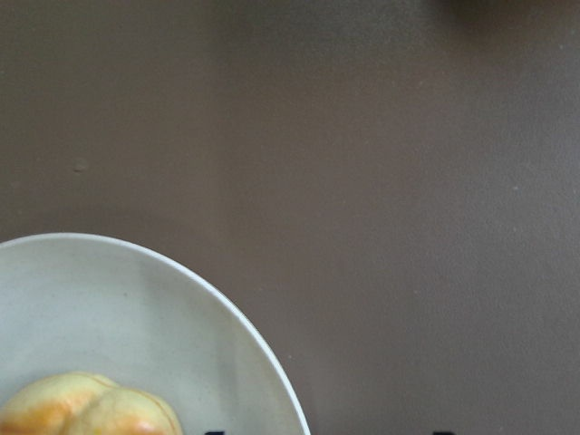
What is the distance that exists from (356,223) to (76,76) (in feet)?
0.479

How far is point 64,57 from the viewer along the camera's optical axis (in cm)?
19.7

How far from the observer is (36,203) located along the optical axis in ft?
0.648

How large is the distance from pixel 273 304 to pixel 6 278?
12.2cm

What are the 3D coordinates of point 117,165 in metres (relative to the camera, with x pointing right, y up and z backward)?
(-0.079, 0.023, -0.191)

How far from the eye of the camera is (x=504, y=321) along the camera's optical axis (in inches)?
6.35

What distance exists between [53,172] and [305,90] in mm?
123

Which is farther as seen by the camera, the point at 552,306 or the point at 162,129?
the point at 162,129

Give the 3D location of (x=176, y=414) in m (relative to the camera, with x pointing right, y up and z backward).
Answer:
(-0.049, -0.085, -0.180)

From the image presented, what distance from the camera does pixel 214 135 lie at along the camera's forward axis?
0.600ft

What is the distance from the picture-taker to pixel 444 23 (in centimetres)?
16.7

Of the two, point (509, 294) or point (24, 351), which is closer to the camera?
point (509, 294)

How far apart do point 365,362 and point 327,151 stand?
0.287 ft

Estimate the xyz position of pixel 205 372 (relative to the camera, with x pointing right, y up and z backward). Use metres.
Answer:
(-0.036, -0.067, -0.178)

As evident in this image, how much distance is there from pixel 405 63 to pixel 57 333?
0.193 meters

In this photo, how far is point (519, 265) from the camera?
0.528 ft

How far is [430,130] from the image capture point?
0.167 metres

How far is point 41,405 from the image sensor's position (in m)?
0.174

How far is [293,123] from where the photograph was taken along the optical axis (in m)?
0.177

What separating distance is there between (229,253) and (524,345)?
122 millimetres

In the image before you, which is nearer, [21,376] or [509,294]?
[509,294]
